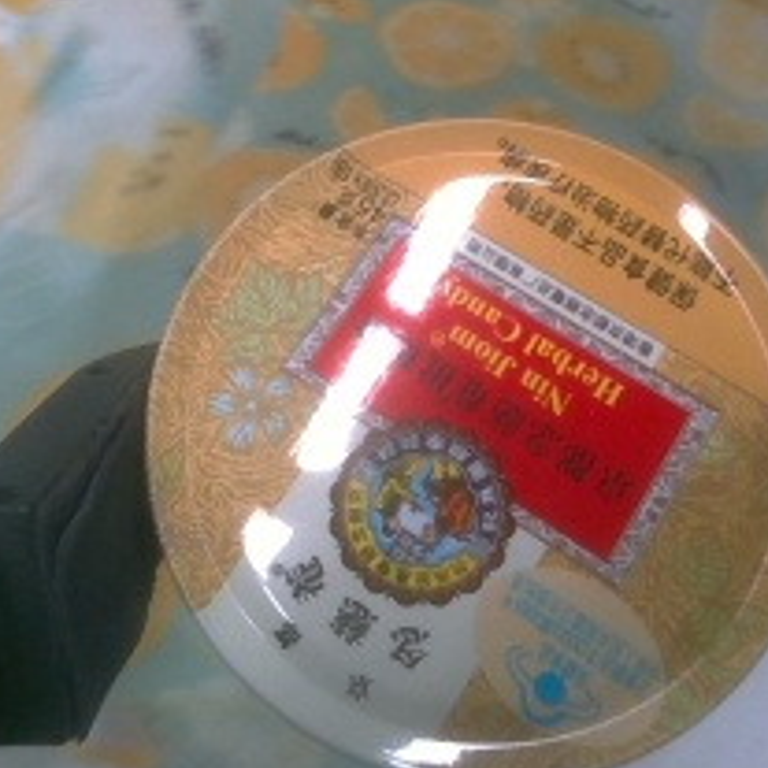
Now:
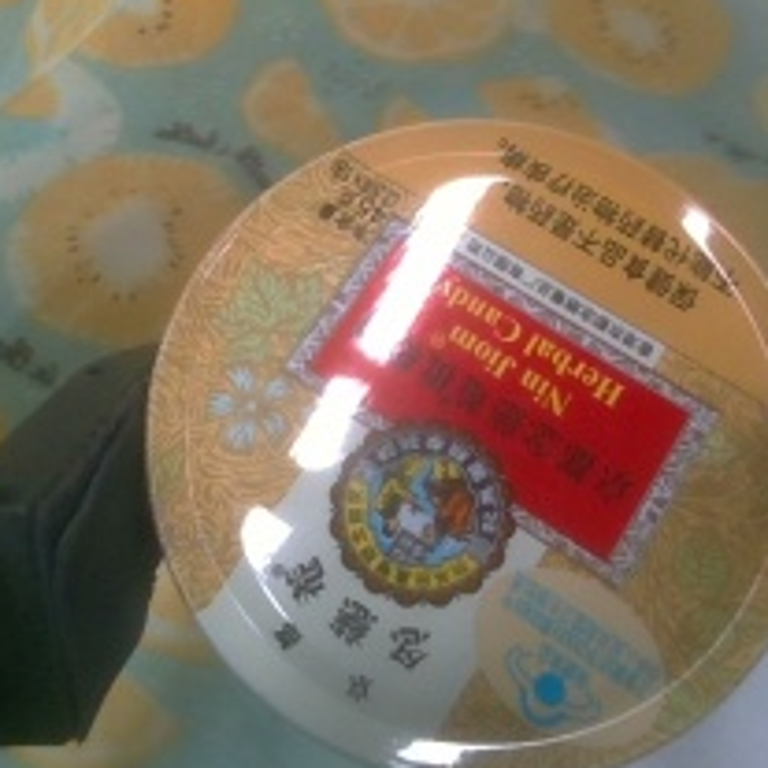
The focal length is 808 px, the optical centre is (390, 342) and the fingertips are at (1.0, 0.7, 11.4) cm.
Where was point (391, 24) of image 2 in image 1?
[427, 61]
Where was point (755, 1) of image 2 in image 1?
[685, 44]
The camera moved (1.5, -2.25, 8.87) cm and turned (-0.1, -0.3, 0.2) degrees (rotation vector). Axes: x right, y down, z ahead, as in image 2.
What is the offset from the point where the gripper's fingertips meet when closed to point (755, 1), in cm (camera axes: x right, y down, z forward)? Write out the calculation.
Match in image 1: (685, 44)
Lens distortion: small
Without the rotation = (685, 44) rotated by (0.1, 0.3, -0.2) degrees = (689, 41)
Disparity in x = 689 - 755 = -66 px
Pixels from centre = 689 - 390 = 299 px
Depth = (focal length * move right - pixels from centre * move ahead) / disparity = (808 * 1.5 - 299 * 8.87) / (-66) = (1212 - 2652.13) / (-66) = -1440.13 / (-66) = 21.8 cm
Right of the camera = (x - centre x) * depth / focal length = (755 - 390) * 21.8 / 808 = 9.8 cm
Down from the camera = (y - centre y) * depth / focal length = (1 - 342) * 21.8 / 808 = -9.2 cm
From the fingertips = (right, down, depth) - fingertips = (9.8, -9.2, 21.8) - (1.0, 0.7, 11.4) = (8.8, -9.9, 10.4) cm
Between the fingers? no
